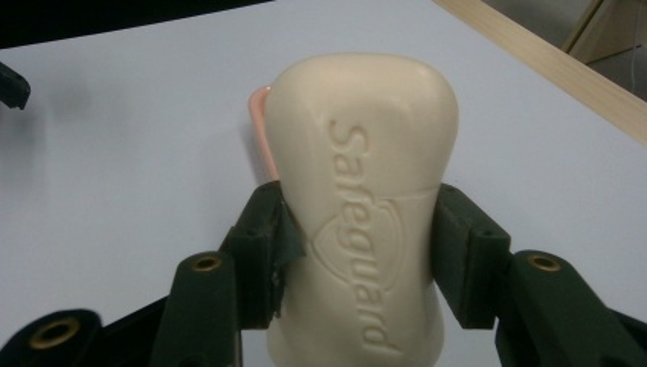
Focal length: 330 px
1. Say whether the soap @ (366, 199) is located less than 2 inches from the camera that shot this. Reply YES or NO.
NO.
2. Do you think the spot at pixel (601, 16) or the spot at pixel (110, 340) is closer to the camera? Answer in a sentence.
The spot at pixel (110, 340) is nearer.
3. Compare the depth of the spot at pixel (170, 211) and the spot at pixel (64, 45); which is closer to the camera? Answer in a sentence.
The spot at pixel (170, 211) is the nearer one.
